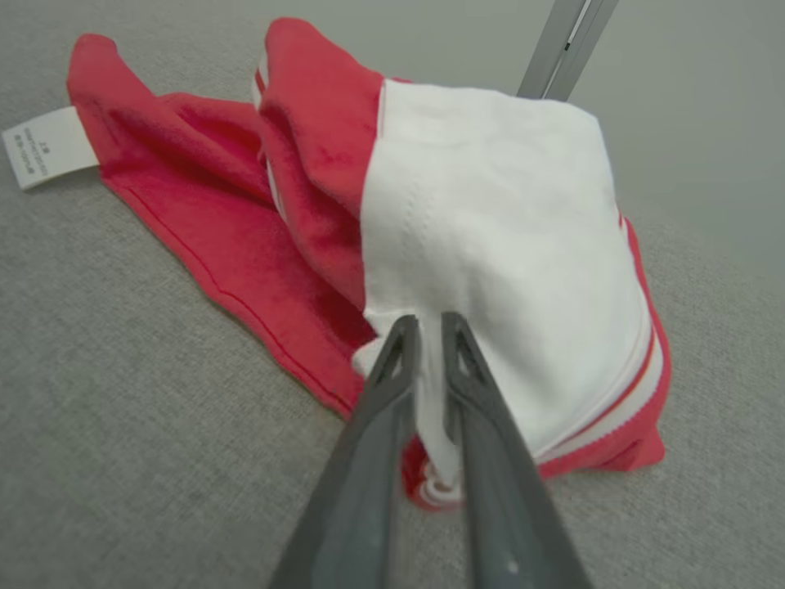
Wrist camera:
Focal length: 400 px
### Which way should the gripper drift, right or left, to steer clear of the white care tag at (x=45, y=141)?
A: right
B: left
A

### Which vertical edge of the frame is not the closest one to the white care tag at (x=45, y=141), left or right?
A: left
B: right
B

